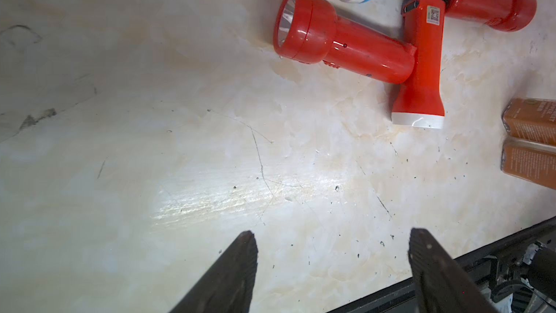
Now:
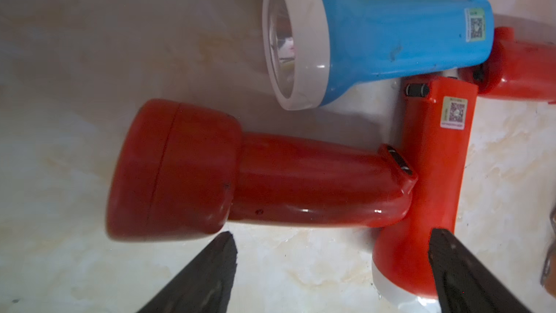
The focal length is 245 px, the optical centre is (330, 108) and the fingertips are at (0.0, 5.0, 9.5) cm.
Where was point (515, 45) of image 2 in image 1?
out of view
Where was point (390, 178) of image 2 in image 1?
[402, 49]
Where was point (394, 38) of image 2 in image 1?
out of view
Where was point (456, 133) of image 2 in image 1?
[435, 27]
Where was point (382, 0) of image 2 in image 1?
out of view
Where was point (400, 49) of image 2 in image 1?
out of view
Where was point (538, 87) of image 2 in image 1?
[477, 7]
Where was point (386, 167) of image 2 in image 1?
[399, 44]
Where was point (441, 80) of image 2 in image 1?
out of view
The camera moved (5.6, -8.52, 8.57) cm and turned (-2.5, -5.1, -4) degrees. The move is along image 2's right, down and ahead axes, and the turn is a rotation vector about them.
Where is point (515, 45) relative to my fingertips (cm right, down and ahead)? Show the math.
In image 1: out of view, so can't triangulate
Depth ≈ 13.7 cm
Right of the camera ≈ 10.4 cm
Down from the camera ≈ -3.3 cm
Offset = (right, down, depth) − fingertips = (10.4, -3.3, 13.7) − (0.0, 5.0, 9.5) = (10.4, -8.3, 4.2) cm
Between the fingers? no
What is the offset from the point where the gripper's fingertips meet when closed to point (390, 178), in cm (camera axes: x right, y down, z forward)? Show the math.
In image 1: (402, 49)
Lens distortion: small
Without the rotation = (402, 49) rotated by (2.5, 5.1, 4) degrees = (432, 42)
Shift in y = 42 − 178 = -136 px
Pixels from centre = 42 − 108 = -66 px
Depth = (focal length × move down − pixels from centre × move ahead) ÷ shift = (245 × (-8.52) − (-66) × 8.57) ÷ (-136) = (-2087.4 − (-565.62)) ÷ (-136) = -1521.78 ÷ (-136) = 11.2 cm
Right of the camera ≈ 2.7 cm
Down from the camera ≈ 3.0 cm
Offset = (right, down, depth) − fingertips = (2.7, 3.0, 11.2) − (0.0, 5.0, 9.5) = (2.7, -2.0, 1.7) cm
Between the fingers? no
